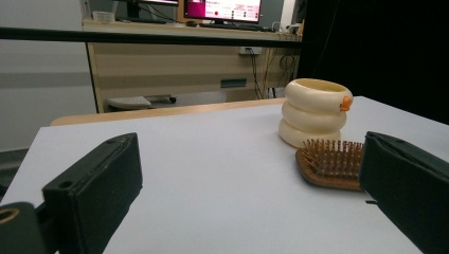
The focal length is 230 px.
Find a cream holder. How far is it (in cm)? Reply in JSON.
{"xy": [317, 105], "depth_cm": 33.0}
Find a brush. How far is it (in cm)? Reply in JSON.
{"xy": [327, 158], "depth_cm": 30.4}
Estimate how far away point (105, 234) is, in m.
0.067
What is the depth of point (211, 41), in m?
1.172
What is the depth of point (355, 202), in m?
0.266
